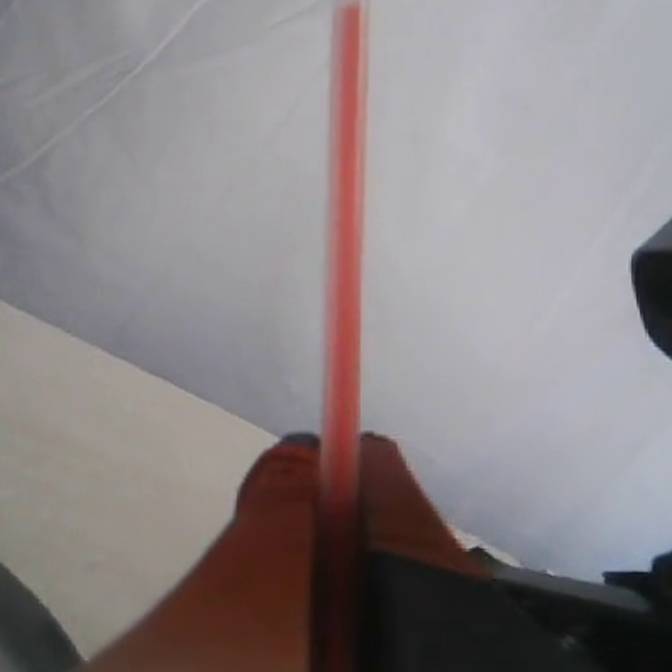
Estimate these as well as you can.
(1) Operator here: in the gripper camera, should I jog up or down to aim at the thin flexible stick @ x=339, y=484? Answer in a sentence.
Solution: To face the thin flexible stick @ x=339, y=484 head-on, the arm should shift in its camera frame up.
